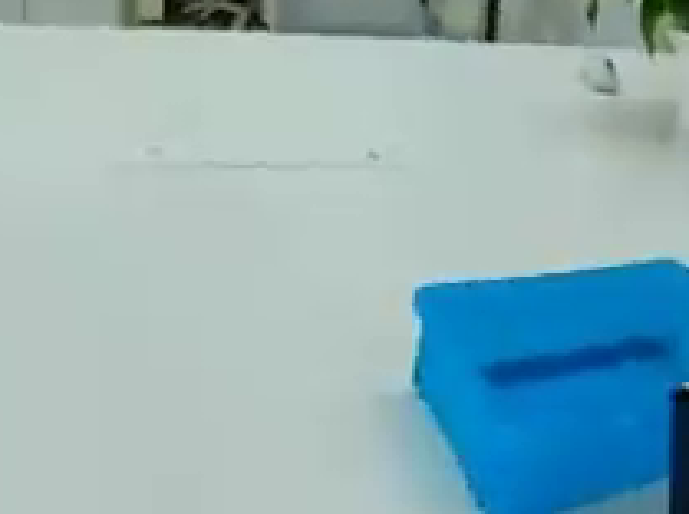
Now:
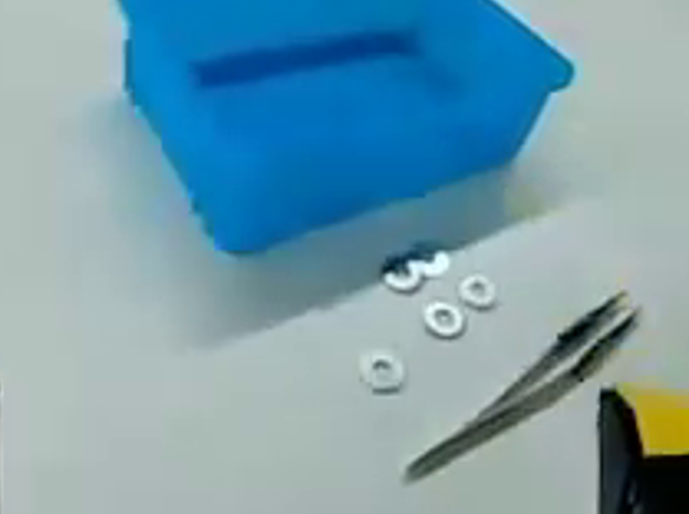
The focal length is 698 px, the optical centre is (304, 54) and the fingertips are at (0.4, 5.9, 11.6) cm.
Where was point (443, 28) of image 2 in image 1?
out of view
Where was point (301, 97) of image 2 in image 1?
[568, 396]
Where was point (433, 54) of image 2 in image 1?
[686, 356]
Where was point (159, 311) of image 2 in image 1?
out of view
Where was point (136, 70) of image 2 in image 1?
[427, 370]
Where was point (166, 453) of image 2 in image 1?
out of view
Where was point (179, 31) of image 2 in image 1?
[470, 337]
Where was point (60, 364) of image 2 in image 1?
out of view
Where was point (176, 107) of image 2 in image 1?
[463, 402]
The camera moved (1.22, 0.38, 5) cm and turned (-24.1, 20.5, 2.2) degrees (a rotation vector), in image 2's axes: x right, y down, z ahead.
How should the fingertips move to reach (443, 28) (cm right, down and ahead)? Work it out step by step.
Same point in image 1: out of view, so can't triangulate
Depth: about 34.7 cm
Right of the camera = (x - centre x) * depth / focal length = (443 - 304) * 34.7 / 698 = 6.9 cm
Down from the camera = (y - centre y) * depth / focal length = (28 - 54) * 34.7 / 698 = -1.3 cm
Offset = (right, down, depth) - fingertips = (6.9, -1.3, 34.7) - (0.4, 5.9, 11.6) = (6.5, -7.2, 23.1) cm
Would the fingertips close on that exact spot? no
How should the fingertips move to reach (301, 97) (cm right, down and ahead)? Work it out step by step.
Same point in image 1: (568, 396)
Lens distortion: too large to triangulate
Depth: about 31.7 cm
Right of the camera = (x - centre x) * depth / focal length = (301 - 304) * 31.7 / 698 = -0.1 cm
Down from the camera = (y - centre y) * depth / focal length = (97 - 54) * 31.7 / 698 = 2.0 cm
Offset = (right, down, depth) - fingertips = (-0.1, 2.0, 31.7) - (0.4, 5.9, 11.6) = (-0.5, -3.9, 20.1) cm
Would the fingertips close on that exact spot? no
